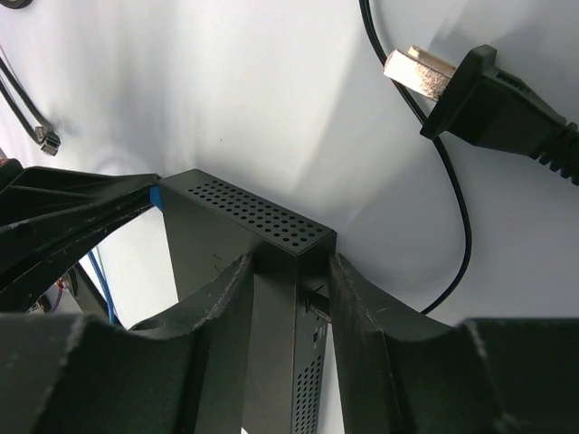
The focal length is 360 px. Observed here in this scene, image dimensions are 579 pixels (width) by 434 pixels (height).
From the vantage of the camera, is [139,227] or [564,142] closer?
[564,142]

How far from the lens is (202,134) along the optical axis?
187mm

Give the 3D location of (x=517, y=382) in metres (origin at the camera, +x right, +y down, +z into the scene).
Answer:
(0.020, 0.015, 0.031)

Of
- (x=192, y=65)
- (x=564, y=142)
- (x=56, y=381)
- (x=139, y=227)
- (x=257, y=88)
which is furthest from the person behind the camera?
(x=139, y=227)

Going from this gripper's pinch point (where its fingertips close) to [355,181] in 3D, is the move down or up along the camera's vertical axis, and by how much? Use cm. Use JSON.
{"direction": "up", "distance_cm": 3.1}

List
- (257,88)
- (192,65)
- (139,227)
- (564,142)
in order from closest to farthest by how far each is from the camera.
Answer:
(564,142)
(257,88)
(192,65)
(139,227)

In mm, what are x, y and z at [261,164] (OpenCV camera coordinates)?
(-15, -25, 162)

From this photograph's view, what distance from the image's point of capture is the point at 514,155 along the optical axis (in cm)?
9.2

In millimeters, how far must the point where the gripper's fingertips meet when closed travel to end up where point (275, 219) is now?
19

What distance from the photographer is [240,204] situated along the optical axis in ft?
0.53

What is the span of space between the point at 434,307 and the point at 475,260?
0.02 m

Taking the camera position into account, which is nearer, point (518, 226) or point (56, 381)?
point (56, 381)

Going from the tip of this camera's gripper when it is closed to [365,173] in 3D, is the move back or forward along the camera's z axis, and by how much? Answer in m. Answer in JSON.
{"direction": "back", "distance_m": 0.024}

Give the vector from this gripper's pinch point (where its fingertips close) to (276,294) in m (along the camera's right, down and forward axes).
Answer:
(-0.006, 0.014, -0.003)

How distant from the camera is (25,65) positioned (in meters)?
0.37

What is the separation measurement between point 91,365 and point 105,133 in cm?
28.7

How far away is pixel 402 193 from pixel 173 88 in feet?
0.46

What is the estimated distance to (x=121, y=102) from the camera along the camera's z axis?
24.1cm

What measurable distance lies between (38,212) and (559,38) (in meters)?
0.25

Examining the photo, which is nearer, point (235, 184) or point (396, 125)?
point (396, 125)

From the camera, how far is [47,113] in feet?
1.22

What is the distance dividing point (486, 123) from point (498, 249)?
0.04 meters

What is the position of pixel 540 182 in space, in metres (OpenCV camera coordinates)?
(0.063, -0.010, 0.090)

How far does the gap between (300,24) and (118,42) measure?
152 millimetres

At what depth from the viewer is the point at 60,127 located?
35.6cm

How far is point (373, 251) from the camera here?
13.4 cm

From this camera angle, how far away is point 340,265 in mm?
124
